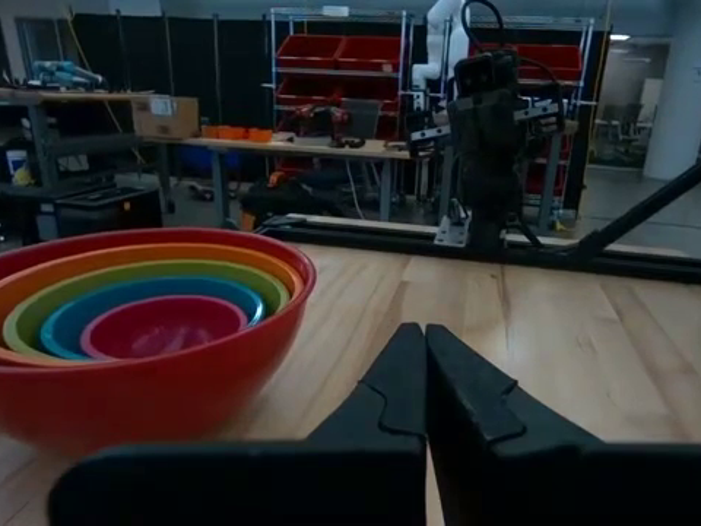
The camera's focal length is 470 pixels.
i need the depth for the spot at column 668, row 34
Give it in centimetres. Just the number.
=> 407.5
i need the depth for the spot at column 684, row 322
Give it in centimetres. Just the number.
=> 53.7
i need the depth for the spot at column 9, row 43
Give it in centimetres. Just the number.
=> 381.6
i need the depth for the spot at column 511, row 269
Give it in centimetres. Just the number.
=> 70.4
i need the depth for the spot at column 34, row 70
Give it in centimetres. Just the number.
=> 337.2
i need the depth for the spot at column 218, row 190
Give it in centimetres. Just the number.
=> 316.4
